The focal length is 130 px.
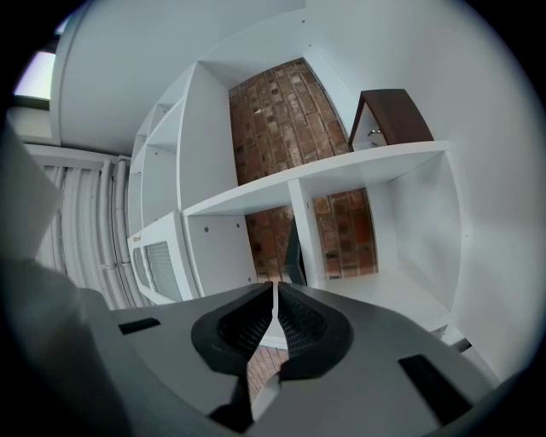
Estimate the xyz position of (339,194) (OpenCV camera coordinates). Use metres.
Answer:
(0.224, -0.079, 0.417)

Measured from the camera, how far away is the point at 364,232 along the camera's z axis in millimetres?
387

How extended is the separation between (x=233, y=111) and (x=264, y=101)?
7.35 inches

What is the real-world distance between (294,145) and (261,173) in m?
0.177

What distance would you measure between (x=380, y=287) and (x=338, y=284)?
4.50 inches

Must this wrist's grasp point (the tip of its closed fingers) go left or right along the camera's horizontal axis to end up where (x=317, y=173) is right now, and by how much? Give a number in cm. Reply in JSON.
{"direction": "right", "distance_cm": 6.4}

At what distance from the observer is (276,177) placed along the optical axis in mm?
172

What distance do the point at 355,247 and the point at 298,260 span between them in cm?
36.7

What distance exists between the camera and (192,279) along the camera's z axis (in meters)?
0.243

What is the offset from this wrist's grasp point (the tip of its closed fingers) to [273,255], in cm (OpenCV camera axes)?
(0.2, 10.4, 40.4)

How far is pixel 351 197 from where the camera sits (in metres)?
0.401

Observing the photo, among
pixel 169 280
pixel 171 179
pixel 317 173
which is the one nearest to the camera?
pixel 317 173

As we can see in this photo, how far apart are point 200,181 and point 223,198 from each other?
6.70 inches

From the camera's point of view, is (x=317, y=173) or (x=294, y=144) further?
(x=294, y=144)

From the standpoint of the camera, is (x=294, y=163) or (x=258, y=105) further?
(x=258, y=105)

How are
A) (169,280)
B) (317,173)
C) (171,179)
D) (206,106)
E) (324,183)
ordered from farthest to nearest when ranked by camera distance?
(171,179), (206,106), (169,280), (324,183), (317,173)

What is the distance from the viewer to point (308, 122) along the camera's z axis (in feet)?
1.458

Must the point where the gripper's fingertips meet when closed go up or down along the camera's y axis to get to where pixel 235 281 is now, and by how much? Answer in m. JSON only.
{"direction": "down", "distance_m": 0.134}

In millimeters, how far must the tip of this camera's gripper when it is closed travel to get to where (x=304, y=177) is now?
131

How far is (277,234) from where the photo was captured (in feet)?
1.647

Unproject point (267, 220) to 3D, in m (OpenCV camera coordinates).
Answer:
(-0.029, 0.015, 0.516)

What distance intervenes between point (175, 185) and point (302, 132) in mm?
624

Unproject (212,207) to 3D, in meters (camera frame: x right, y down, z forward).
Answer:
(-0.121, -0.018, 0.238)

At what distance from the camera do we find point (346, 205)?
408 mm

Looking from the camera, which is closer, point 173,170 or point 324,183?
point 324,183

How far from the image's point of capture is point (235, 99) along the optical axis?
1.882 feet

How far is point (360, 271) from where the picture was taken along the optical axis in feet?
1.297
